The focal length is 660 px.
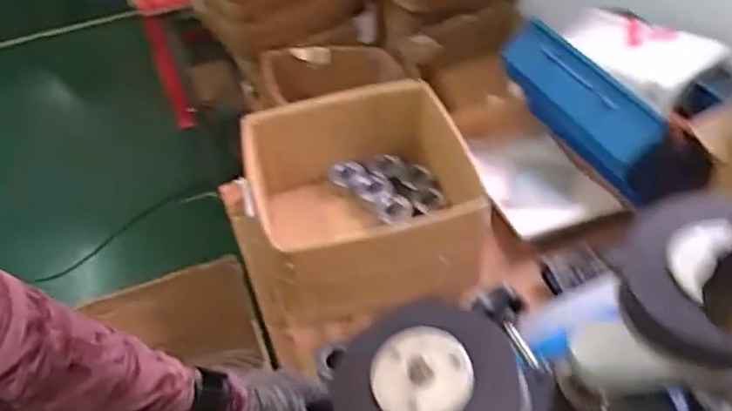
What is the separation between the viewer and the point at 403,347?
0.485 metres

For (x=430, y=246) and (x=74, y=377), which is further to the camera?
(x=430, y=246)

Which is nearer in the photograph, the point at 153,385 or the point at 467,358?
the point at 467,358

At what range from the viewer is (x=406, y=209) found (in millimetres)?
1100

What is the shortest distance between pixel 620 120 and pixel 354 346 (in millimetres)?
711

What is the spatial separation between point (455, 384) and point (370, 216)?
69.4 centimetres

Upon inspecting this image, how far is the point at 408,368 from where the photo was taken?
46.6 centimetres

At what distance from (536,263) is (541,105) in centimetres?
29.6

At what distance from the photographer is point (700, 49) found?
1.028m

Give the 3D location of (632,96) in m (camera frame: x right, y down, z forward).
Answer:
(0.409, -0.168, 1.016)

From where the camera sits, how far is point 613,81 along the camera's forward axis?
3.394 ft

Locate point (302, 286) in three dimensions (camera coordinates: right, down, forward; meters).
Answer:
(-0.086, 0.110, 0.904)

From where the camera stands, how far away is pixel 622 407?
577 millimetres

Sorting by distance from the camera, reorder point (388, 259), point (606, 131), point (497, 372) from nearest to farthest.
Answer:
1. point (497, 372)
2. point (388, 259)
3. point (606, 131)

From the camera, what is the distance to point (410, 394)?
46.0 centimetres

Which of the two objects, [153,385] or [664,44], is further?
[664,44]

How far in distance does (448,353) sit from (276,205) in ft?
2.594

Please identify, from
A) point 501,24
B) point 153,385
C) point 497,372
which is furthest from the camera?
point 501,24

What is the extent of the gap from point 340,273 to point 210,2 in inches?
31.70

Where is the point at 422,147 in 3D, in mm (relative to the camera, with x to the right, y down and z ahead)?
(98, -101, 1153)

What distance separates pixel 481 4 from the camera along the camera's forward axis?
1.473 meters

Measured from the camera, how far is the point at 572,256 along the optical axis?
102.5cm

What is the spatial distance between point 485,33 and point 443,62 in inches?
5.19
